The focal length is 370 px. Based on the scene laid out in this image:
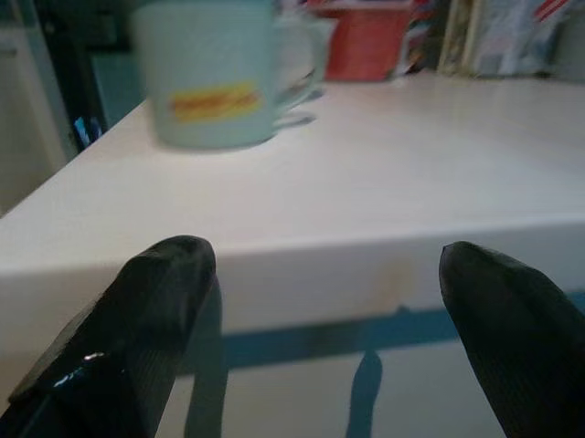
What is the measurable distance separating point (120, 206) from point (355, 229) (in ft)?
0.311

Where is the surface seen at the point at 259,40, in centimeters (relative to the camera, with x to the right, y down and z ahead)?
(-2.0, -9.9, 20.4)

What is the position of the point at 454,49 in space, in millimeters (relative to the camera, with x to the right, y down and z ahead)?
(224, -239, 519)

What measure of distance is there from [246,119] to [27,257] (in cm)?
13.7

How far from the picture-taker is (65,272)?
0.112 m

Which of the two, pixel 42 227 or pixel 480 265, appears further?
pixel 42 227

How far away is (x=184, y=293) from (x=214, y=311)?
4.7cm

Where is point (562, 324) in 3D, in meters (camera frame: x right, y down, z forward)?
(0.046, 0.018, 0.063)

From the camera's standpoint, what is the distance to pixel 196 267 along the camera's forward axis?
9.2 centimetres

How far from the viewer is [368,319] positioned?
0.471 feet

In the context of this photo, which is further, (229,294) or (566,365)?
(229,294)

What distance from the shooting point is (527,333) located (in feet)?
0.224

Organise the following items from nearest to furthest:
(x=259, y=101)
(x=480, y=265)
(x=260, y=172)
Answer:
(x=480, y=265), (x=260, y=172), (x=259, y=101)

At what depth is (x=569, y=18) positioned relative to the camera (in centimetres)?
43.7

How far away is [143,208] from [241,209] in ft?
0.131

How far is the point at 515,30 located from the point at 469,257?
0.513 meters

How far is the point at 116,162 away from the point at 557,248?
21.1 cm

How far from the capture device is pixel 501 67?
49.2cm

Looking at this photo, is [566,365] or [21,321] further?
[21,321]

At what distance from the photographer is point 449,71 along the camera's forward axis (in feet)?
1.765

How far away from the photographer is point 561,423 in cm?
6.1

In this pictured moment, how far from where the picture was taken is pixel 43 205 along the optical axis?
0.153 meters

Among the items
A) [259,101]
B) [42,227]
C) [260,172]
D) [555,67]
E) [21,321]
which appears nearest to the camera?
[21,321]
